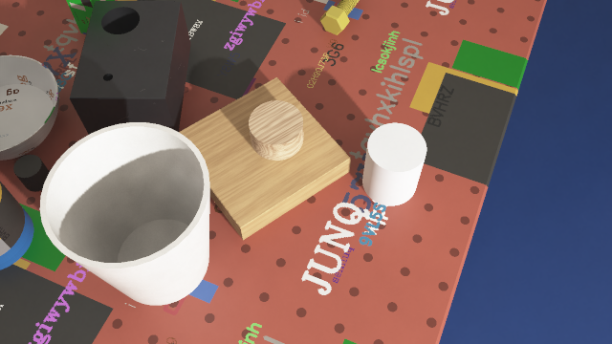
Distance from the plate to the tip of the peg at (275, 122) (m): 0.019
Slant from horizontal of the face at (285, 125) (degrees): 0
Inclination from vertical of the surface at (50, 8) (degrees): 90
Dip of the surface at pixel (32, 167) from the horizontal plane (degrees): 1
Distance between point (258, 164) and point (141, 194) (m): 0.078
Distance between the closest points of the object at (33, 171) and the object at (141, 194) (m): 0.067
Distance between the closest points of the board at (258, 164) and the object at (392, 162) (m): 0.010
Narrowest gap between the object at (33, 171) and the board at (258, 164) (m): 0.086
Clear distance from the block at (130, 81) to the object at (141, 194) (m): 0.058
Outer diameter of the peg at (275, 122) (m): 0.036
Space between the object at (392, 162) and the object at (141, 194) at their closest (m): 0.104
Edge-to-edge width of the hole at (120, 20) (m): 0.027
